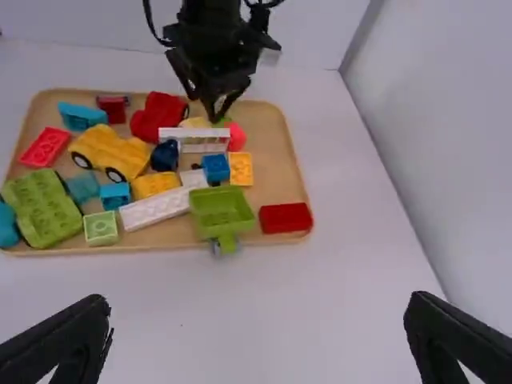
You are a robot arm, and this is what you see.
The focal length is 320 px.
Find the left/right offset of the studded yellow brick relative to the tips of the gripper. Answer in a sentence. I need to move sideways to line up with the studded yellow brick, and the move is 131mm to the left.
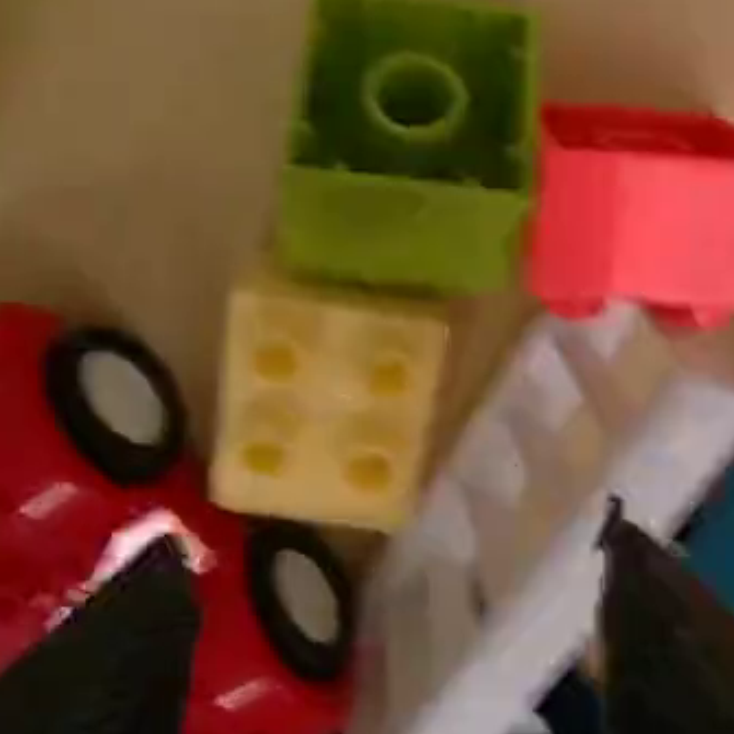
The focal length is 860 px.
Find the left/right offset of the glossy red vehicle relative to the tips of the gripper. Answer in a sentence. I need to move sideways to line up with the glossy red vehicle, and the move is 38mm to the left.
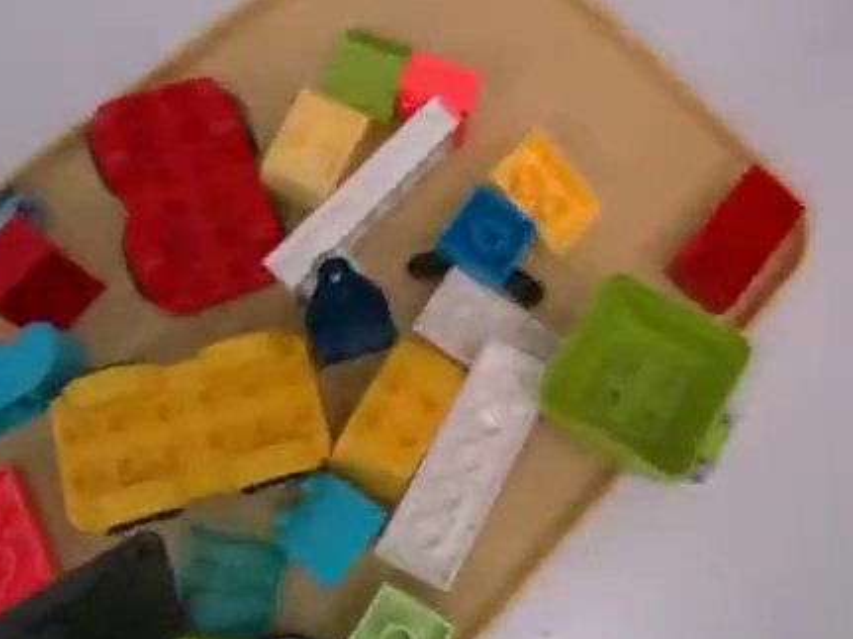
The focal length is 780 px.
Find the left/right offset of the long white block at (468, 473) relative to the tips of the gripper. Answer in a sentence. I need to move sideways to line up with the long white block at (468, 473), and the move is 23mm to the left.
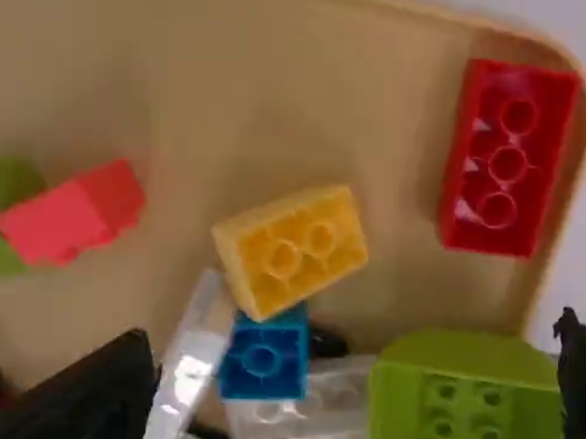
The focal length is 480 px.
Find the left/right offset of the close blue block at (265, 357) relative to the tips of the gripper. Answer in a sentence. I need to move sideways to line up with the close blue block at (265, 357), and the move is 34mm to the left.
